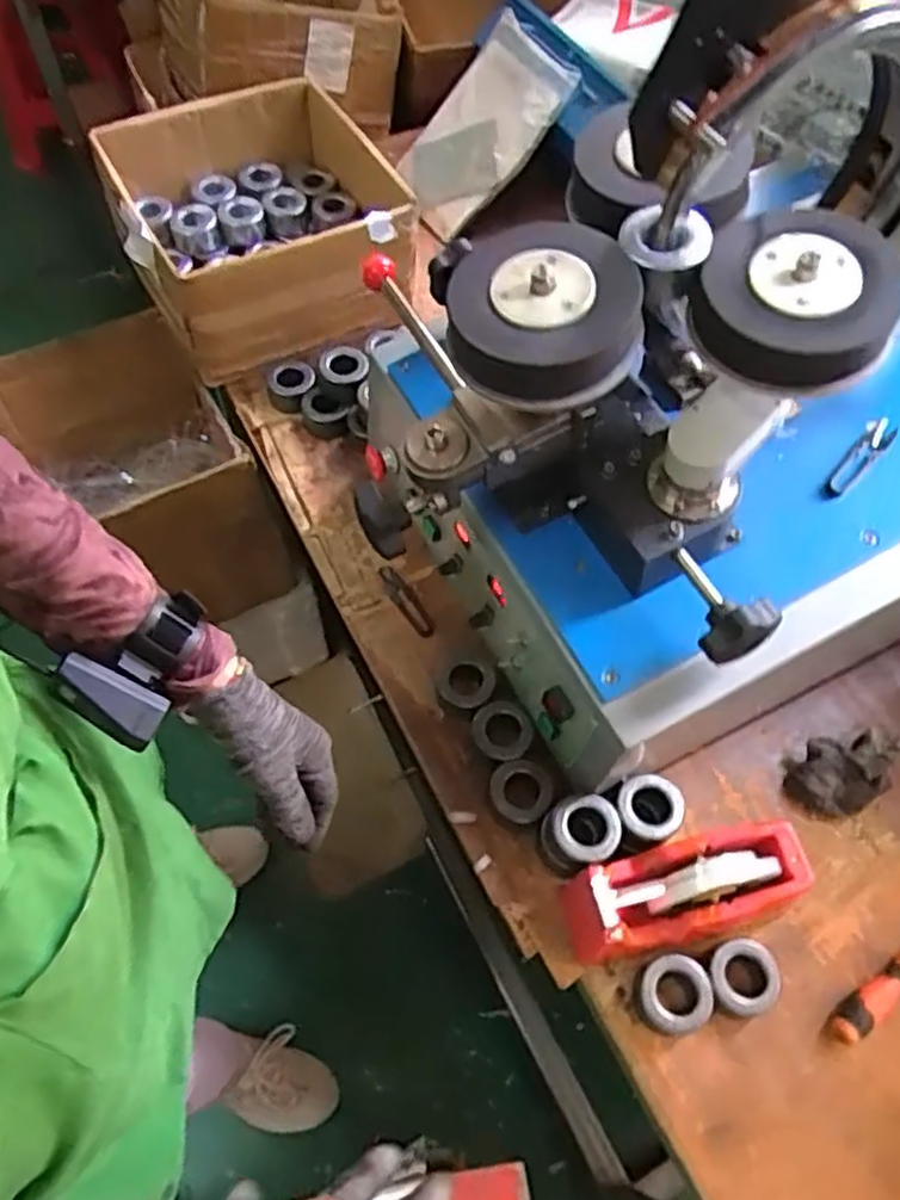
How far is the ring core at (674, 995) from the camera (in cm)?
71.0
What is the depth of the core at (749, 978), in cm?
72.1
